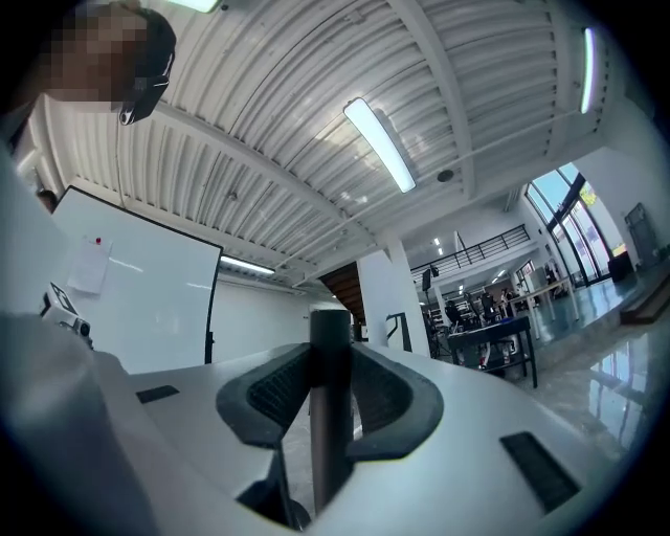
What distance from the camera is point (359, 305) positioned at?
4730 mm

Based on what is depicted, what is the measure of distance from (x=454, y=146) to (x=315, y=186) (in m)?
1.92

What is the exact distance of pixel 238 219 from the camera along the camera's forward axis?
2384 mm

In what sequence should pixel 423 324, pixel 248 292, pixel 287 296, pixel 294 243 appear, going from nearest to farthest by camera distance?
1. pixel 423 324
2. pixel 294 243
3. pixel 248 292
4. pixel 287 296

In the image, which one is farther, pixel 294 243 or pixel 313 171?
pixel 294 243

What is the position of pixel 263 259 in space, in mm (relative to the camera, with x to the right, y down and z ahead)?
(-1613, -152, 3621)

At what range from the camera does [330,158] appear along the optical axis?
1654mm

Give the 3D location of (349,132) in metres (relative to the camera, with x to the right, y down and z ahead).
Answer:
(0.195, -1.404, 1.377)

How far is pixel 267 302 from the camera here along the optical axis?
4451 millimetres

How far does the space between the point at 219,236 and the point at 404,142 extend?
3.25 m

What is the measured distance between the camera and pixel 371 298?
3.22 meters

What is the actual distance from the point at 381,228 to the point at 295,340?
4014 mm

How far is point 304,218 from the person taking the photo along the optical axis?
257.2 cm

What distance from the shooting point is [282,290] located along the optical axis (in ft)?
15.34

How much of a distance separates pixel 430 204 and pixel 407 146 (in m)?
1.30

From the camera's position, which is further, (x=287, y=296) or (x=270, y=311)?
(x=287, y=296)

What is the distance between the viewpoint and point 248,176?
67.92 inches
